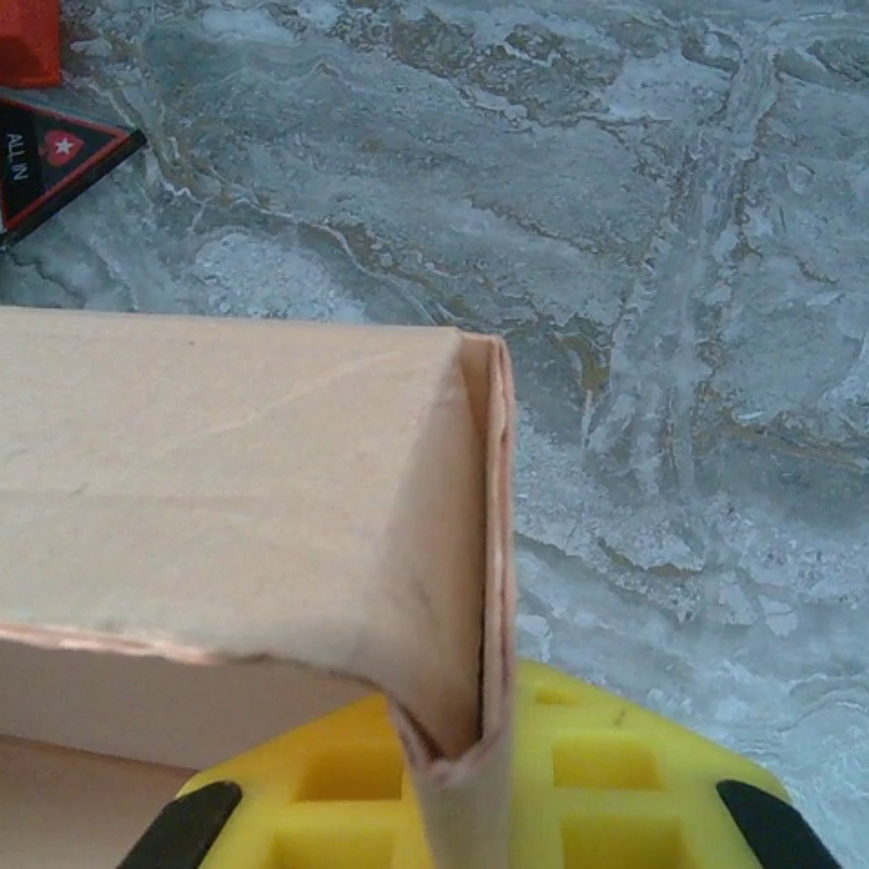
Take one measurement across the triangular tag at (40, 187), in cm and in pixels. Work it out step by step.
True span: about 4.9 cm
Edge pixels: (28, 232), (62, 114)
Span in the image = sqrt((62 - 28)^2 + (232 - 114)^2) = 123 px
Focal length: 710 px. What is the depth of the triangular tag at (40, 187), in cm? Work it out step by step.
Distance from the camera = focal length * true span / span in the image = 710 * 4.9 / 123 = 28.3 cm
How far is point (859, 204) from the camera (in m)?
0.291
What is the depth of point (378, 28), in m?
0.296
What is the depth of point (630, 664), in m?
0.257
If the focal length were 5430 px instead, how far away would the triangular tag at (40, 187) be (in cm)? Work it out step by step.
Distance from the camera = focal length * true span / span in the image = 5430 * 4.9 / 123 = 216.3 cm
